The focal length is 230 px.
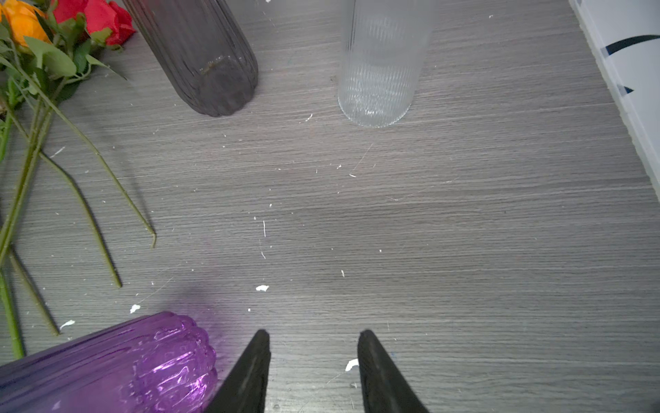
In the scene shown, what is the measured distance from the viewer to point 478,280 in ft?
0.680

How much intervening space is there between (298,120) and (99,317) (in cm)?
29.3

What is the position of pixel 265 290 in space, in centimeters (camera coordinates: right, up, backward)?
(-5.4, -7.6, -22.8)

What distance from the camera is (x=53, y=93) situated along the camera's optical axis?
31.4cm

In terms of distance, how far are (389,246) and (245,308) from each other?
151 millimetres

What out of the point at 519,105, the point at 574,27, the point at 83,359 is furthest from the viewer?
the point at 574,27

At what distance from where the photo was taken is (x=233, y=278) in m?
0.235

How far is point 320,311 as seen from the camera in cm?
21.6

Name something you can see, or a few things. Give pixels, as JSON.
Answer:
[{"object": "clear ribbed glass vase", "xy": [378, 71]}, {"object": "orange rose", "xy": [21, 21]}]

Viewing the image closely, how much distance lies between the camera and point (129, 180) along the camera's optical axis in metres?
0.285

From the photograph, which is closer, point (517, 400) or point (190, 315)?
point (517, 400)

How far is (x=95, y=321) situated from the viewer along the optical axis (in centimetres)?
24.2

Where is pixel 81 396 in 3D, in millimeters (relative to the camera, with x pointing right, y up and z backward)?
(-143, -105, -138)

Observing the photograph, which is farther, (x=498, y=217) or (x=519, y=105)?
(x=519, y=105)

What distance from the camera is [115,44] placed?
0.338 meters

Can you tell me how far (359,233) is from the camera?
23.2 centimetres

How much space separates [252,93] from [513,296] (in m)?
0.341

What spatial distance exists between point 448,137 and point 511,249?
11.9 cm
